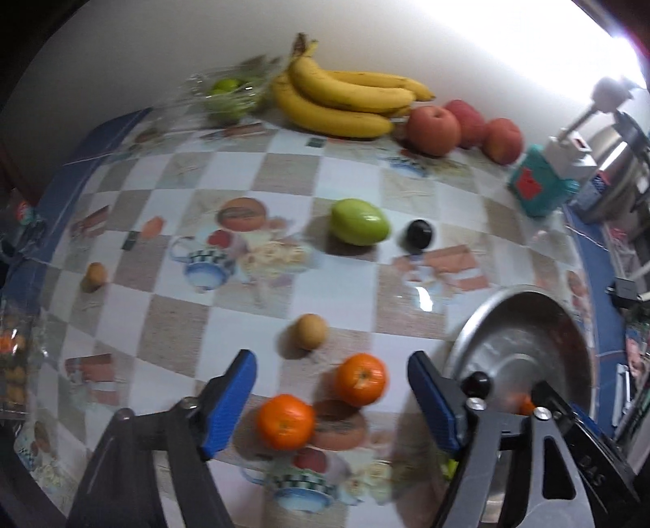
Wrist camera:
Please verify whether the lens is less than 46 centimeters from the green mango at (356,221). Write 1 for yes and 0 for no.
1
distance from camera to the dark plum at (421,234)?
21.0 centimeters
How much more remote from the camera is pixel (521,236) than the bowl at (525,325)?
4.7 centimeters
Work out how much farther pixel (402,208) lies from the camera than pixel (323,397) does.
6.8 centimeters
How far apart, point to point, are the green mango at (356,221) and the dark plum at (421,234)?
6.2 centimeters
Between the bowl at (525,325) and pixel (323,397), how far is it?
21.5 centimeters
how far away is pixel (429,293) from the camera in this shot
21.0 centimeters
